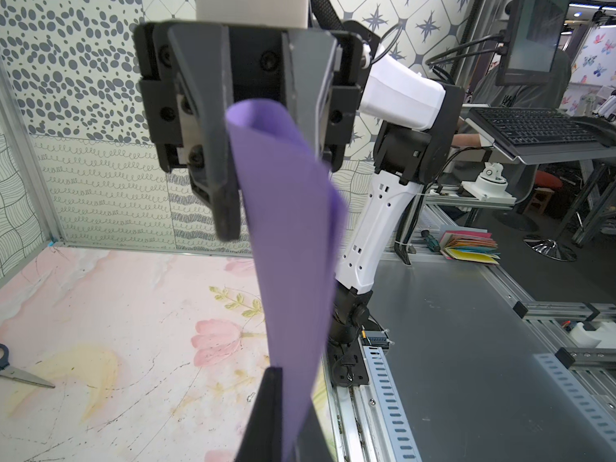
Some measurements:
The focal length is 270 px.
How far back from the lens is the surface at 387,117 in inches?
13.3 in.

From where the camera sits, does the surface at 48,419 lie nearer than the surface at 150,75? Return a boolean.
False

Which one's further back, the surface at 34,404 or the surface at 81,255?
The surface at 81,255.

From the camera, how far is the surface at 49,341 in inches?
19.0 in.

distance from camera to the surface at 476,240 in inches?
35.0 in.

